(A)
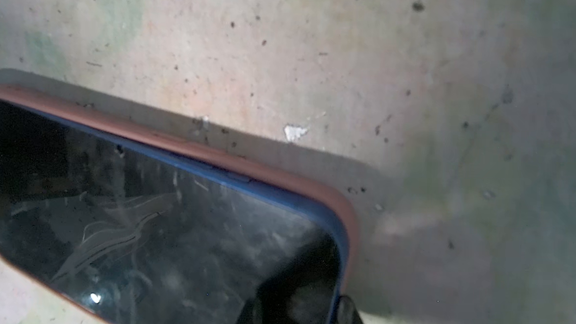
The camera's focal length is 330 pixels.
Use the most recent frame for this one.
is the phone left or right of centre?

Left.

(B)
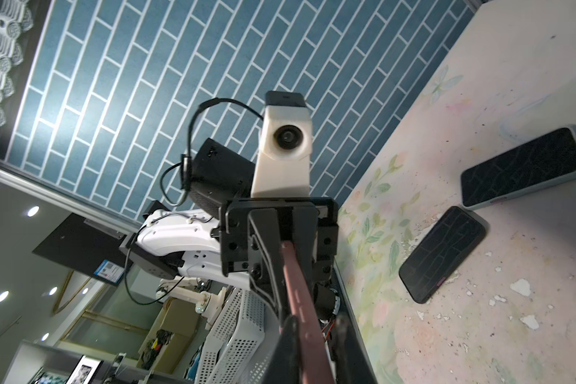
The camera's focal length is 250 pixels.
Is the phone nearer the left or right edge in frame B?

Right.

